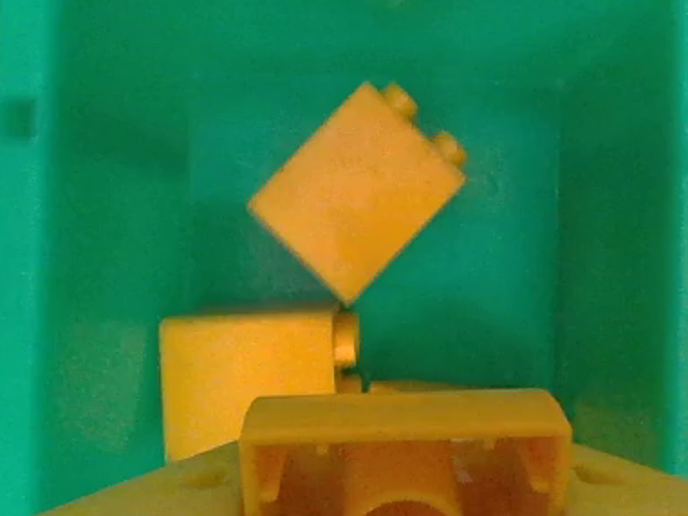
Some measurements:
Prompt: Which of the yellow lego at (401,513) or the small yellow plastic brick at (365,183) would a ball rolled straight from the camera at constant speed hit first, if aimed at each in turn?
Response: the yellow lego

Prompt: With one ping from a sonar on the camera, would it pick up the echo off the small yellow plastic brick at (365,183) before the one off the yellow lego at (401,513)?
Response: no

